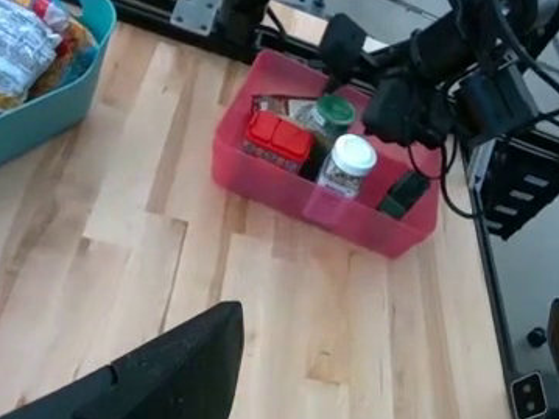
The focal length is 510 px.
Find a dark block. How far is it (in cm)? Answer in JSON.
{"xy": [404, 193], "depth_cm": 53.8}
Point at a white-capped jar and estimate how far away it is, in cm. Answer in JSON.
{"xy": [348, 165], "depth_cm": 49.6}
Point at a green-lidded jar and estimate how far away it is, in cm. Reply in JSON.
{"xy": [333, 112], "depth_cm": 52.9}
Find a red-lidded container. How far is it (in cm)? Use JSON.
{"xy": [273, 140], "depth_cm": 50.3}
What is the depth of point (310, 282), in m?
0.53
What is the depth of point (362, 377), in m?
0.49
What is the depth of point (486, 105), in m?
0.49
